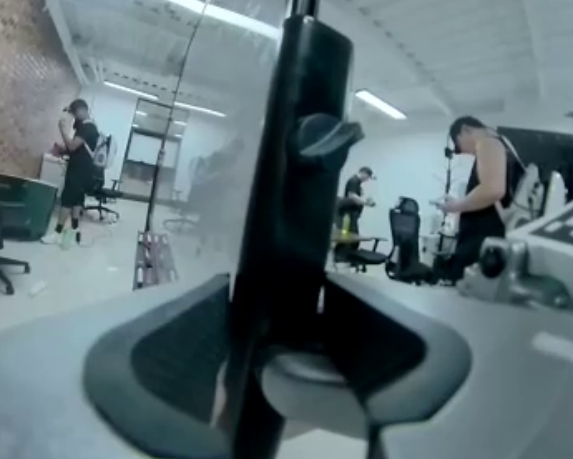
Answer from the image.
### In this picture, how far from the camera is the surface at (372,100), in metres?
~2.743 metres.

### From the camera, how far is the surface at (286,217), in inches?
~3.5 inches.

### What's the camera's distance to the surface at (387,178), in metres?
~3.739 metres.

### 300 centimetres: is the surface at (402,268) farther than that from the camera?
No.

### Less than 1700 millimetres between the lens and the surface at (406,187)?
No.

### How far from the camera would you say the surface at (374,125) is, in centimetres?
~390.5 centimetres.

